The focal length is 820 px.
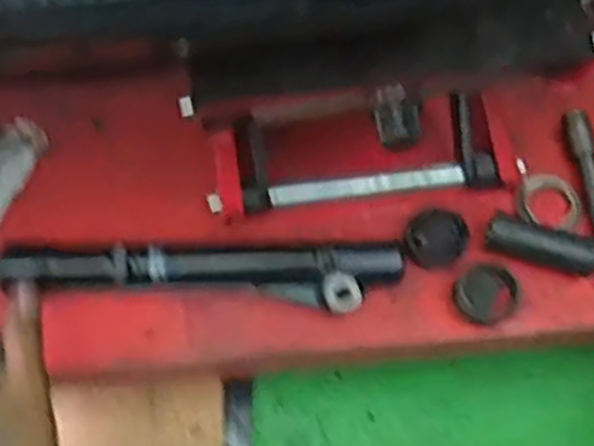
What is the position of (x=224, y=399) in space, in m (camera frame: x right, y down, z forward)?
(-0.065, 0.157, 0.728)

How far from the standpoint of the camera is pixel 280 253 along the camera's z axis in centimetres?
59.6

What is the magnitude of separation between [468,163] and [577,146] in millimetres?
95

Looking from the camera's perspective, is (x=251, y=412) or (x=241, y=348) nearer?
(x=241, y=348)

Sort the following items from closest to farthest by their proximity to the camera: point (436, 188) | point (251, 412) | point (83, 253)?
point (83, 253), point (436, 188), point (251, 412)

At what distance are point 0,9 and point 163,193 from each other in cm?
32.4

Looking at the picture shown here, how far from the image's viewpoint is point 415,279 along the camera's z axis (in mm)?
620

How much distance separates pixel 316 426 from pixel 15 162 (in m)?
0.344

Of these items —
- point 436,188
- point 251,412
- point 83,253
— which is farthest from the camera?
point 251,412

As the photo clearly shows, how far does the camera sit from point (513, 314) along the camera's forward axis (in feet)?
2.062

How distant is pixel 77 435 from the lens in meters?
0.691

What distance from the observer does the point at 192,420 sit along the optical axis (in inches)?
28.38

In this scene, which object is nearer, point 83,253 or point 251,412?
point 83,253

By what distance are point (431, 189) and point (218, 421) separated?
0.278 metres

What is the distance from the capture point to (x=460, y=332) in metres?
0.624

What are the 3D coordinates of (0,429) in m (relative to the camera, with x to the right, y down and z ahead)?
(-0.153, 0.107, 0.415)

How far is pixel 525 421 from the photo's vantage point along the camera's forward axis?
0.738m

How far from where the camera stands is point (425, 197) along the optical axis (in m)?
0.644

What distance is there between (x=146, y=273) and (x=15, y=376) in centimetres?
17.0

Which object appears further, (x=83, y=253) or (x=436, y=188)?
(x=436, y=188)

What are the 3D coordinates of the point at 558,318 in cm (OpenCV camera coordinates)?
(19.5, 7.1, 62.8)

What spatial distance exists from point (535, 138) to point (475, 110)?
0.336 ft

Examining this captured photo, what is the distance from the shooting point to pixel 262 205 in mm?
621
